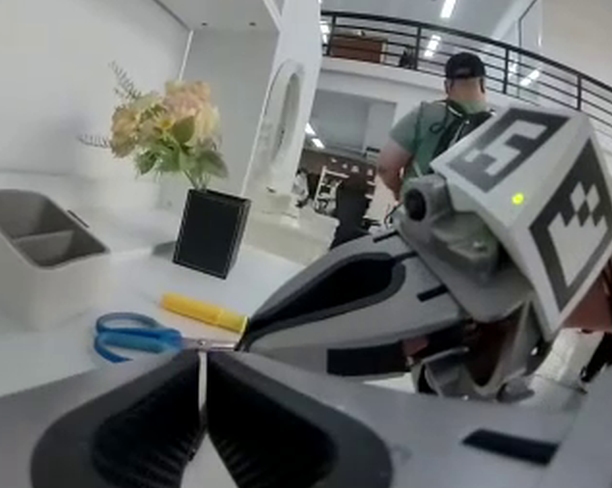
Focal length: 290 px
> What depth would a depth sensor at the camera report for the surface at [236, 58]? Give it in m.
0.60 m
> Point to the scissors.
[138, 338]
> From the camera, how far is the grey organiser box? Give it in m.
0.18 m
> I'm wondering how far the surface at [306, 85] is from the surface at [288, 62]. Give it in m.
0.56 m
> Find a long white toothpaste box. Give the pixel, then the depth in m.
Can't see any long white toothpaste box
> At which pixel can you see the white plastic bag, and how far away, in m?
White plastic bag not found
